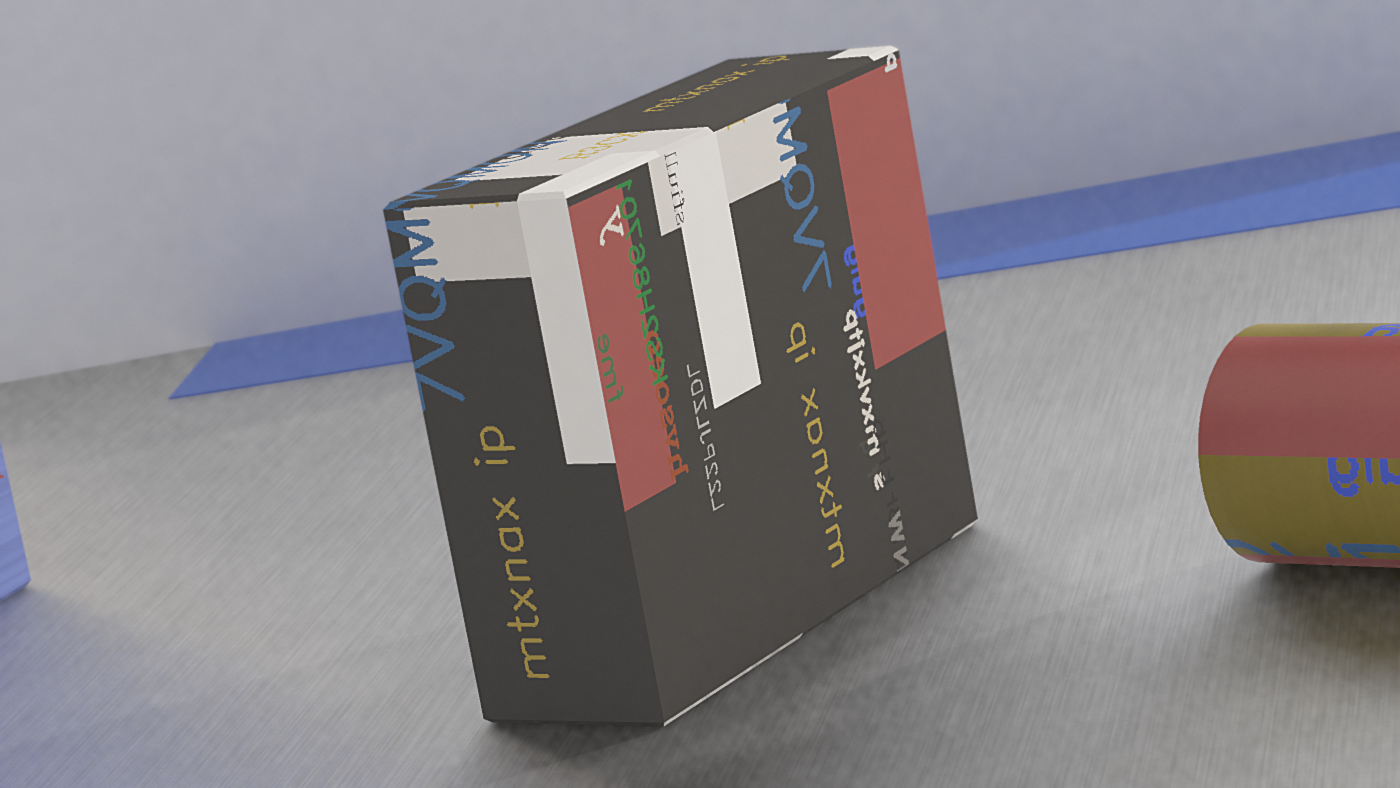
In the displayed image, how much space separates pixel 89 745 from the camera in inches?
23.84

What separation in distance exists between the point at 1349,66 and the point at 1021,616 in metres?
0.310

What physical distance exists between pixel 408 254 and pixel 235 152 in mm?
308

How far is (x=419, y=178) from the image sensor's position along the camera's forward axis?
0.868 metres

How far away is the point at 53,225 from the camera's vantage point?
869mm

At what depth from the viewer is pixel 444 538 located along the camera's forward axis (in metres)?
0.685

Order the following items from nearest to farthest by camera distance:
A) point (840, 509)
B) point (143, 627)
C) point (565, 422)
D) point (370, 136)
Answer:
point (565, 422) < point (840, 509) < point (143, 627) < point (370, 136)

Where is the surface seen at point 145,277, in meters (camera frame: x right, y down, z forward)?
(-0.113, -0.024, 0.872)

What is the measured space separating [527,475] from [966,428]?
0.145 metres

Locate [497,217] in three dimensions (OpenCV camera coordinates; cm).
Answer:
(-2.6, -2.3, 55.5)

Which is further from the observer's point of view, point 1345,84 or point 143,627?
point 1345,84

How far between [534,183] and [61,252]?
12.97 inches

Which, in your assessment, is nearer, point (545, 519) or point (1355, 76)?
point (545, 519)

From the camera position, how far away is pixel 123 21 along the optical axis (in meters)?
0.860

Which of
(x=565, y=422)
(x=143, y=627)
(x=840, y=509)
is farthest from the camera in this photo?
(x=143, y=627)

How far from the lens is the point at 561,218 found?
0.550m

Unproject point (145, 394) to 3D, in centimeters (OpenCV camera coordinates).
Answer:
(-10.9, 0.0, 83.9)

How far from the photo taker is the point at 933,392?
62.6cm

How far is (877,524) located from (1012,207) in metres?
0.262

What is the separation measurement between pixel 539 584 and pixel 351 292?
1.023 ft

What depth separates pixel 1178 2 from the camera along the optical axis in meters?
0.864

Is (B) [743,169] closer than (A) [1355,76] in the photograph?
Yes

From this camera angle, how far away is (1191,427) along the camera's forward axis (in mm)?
669
